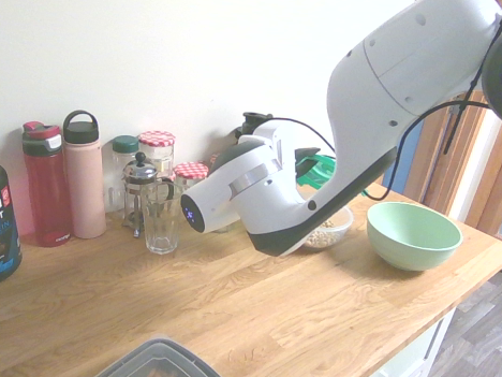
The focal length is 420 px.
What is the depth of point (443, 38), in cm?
39.1
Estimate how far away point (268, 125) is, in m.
0.76
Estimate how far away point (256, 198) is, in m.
0.61
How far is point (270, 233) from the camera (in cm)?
60.6
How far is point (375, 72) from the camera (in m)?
0.43
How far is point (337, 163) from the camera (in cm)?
51.8
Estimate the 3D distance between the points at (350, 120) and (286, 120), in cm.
30.2
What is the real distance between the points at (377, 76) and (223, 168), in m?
0.27
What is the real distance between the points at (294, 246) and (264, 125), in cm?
25.3
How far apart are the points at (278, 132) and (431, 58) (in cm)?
36.2
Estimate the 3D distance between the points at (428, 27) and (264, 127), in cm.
38.3
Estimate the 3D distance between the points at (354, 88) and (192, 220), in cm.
33.8
